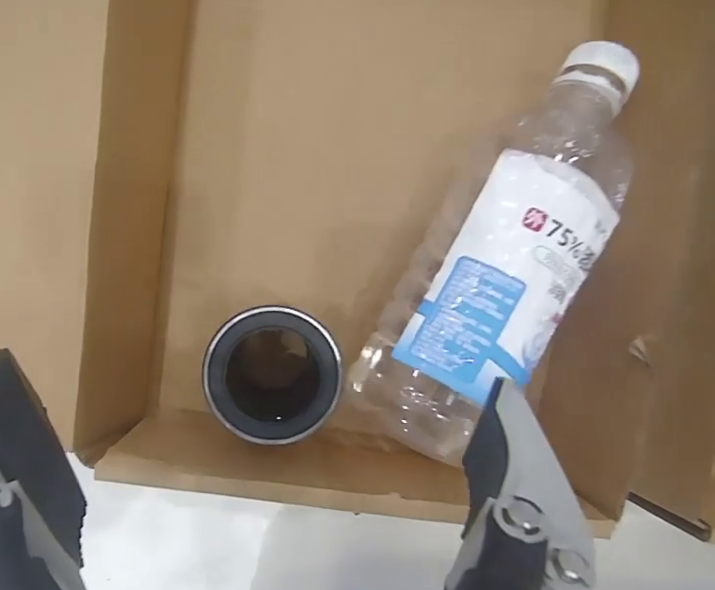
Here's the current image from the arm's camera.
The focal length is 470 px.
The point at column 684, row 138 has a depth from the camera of 8.1 in.
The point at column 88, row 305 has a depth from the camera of 6.2 in.
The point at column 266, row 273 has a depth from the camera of 9.1 in.
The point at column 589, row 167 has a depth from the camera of 7.8 in.
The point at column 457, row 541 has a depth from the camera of 9.8 in.
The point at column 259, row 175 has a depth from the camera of 9.1 in.
